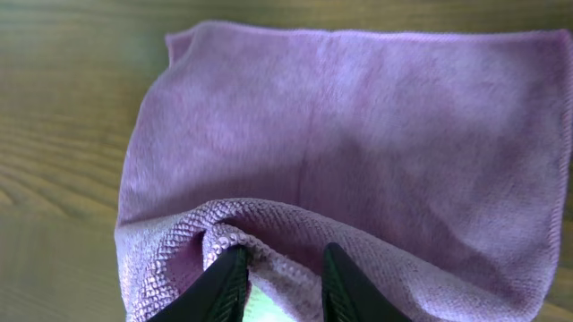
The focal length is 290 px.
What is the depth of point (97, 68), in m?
0.286
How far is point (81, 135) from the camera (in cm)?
27.4
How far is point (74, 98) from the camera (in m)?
0.287
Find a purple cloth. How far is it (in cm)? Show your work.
Location: (380, 139)
Endpoints: (123, 170), (566, 180)
Apparent size = √((566 - 123)² + (180 - 170)²) = 443 px
True size ≈ 29.5 cm
Depth = focal length · true size / apparent size = 290 · 29.5 / 443 = 19.3 cm
